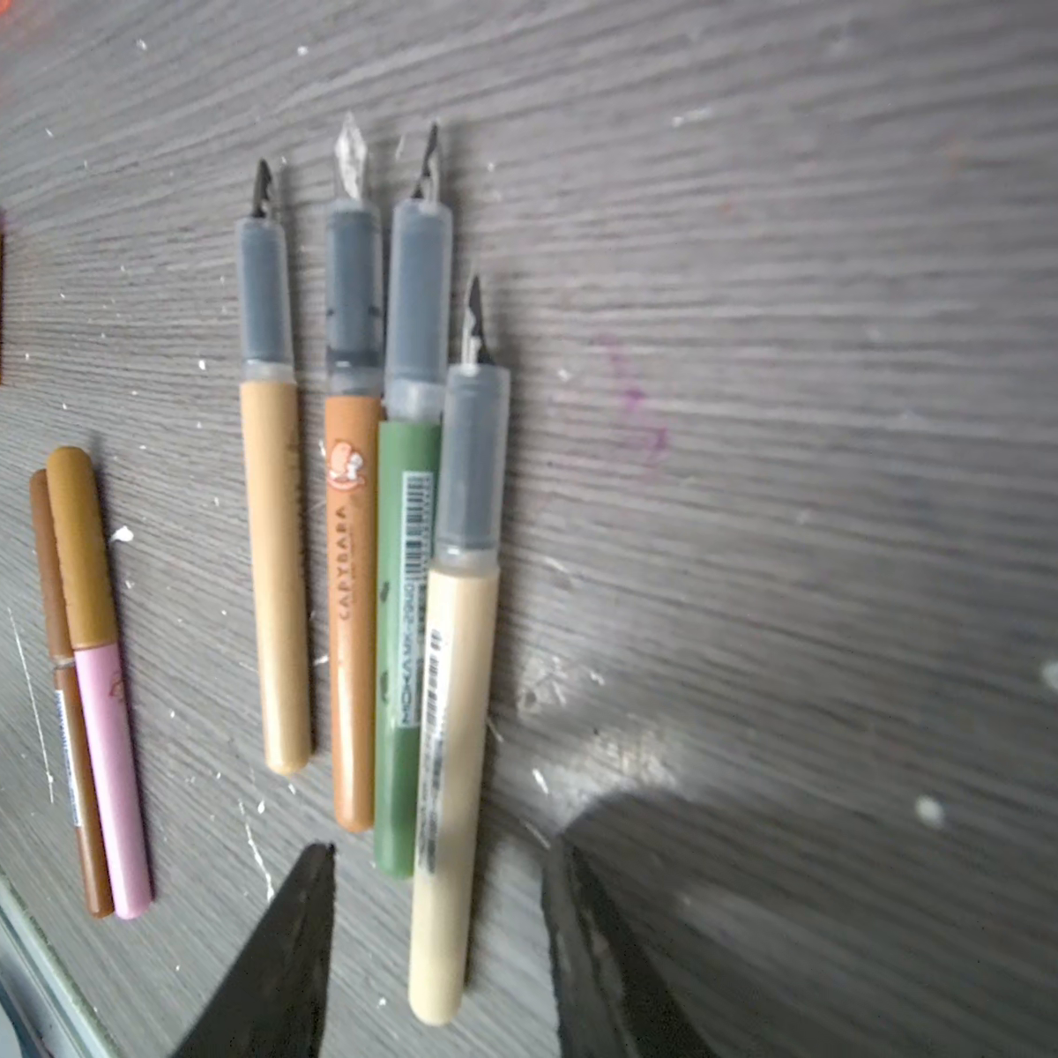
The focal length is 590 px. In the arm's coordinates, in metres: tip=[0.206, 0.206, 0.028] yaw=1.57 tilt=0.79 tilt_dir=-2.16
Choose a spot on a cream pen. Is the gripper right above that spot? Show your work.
Cream pen: at (455, 762)
Going straight down, the gripper lands at: (476, 843)
Error right in the image: about -0.003 m
Error up in the image: about 0.014 m
Image right, in the arm's axes = (cos(yaw), sin(yaw)) = (cos(1.57), sin(1.57)) = (0.001, 1.000)
Image up, in the arm's axes = (-sin(yaw), cos(yaw)) = (-1.000, 0.001)
Move = error right * image right + error up * image up = -0.003 * (0.001, 1.000) + 0.014 * (-1.000, 0.001) = (-0.014, -0.003) m
Goal = tip + move = (0.206, 0.206) + (-0.014, -0.003) = (0.192, 0.203) m
Distance to move = sqrt((-0.014)^2 + (-0.003)^2) = 0.014 m
Lined up (within 0.02 m)? 0.014 < 0.02, so yes
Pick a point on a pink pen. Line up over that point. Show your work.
Pink pen: at (93, 684)
Going straight down, the gripper lands at: (476, 843)
Error right in the image: about -0.136 m
Error up in the image: about 0.003 m
Image right, in the arm's axes = (cos(yaw), sin(yaw)) = (cos(1.57), sin(1.57)) = (0.001, 1.000)
Image up, in the arm's axes = (-sin(yaw), cos(yaw)) = (-1.000, 0.001)
Move = error right * image right + error up * image up = -0.136 * (0.001, 1.000) + 0.003 * (-1.000, 0.001) = (-0.003, -0.136) m
Goal = tip + move = (0.206, 0.206) + (-0.003, -0.136) = (0.203, 0.070) m
Distance to move = sqrt((-0.003)^2 + (-0.136)^2) = 0.136 m
Lined up to begin with (within 0.02 m)? 0.136 >= 0.02, so no
